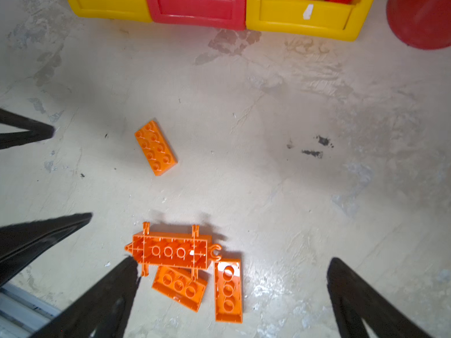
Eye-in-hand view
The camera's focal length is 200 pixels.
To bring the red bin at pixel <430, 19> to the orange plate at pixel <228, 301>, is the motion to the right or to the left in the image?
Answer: Left.
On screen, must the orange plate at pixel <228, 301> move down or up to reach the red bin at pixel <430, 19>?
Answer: Up.
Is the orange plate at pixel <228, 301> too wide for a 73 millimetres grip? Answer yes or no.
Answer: No.
